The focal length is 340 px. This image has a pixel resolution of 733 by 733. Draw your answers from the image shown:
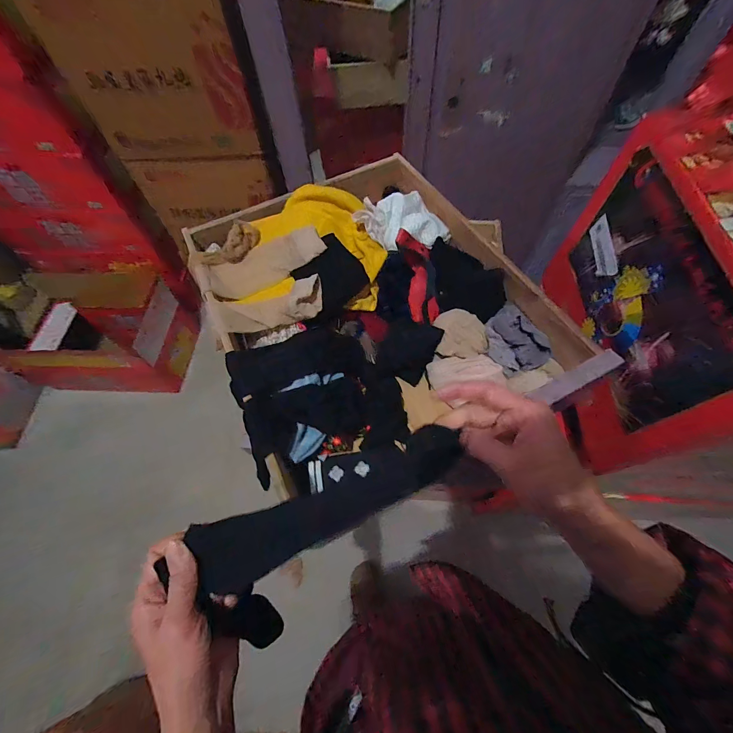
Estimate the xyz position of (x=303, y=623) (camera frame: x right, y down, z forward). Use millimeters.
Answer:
(-106, 428, 569)

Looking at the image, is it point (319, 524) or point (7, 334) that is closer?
point (319, 524)

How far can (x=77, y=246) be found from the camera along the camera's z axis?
3.471 ft

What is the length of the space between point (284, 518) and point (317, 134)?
3.643 ft

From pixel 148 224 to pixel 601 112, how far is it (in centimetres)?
118.6

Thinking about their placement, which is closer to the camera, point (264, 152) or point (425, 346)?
point (425, 346)

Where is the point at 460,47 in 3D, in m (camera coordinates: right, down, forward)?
(0.173, -0.588, 0.631)

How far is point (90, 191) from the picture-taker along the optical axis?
100.0 cm

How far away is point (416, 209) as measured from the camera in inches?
20.92

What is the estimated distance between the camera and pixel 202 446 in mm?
1488

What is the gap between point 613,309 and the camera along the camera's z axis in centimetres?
43.7

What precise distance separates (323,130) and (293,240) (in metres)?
0.793

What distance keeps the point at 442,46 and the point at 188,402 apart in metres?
1.336

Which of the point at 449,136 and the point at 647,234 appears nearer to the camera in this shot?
the point at 647,234

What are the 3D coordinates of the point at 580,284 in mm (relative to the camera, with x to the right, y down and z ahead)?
(320, -122, 512)

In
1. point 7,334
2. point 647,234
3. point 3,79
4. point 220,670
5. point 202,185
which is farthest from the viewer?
point 7,334

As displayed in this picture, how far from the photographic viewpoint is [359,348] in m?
0.480

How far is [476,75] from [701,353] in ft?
2.211

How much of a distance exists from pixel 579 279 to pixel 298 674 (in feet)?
2.427

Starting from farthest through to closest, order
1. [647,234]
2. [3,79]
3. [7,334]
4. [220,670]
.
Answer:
1. [7,334]
2. [3,79]
3. [647,234]
4. [220,670]

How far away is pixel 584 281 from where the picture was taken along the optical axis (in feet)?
1.629

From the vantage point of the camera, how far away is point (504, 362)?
448 mm

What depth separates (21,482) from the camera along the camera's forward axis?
1056 millimetres
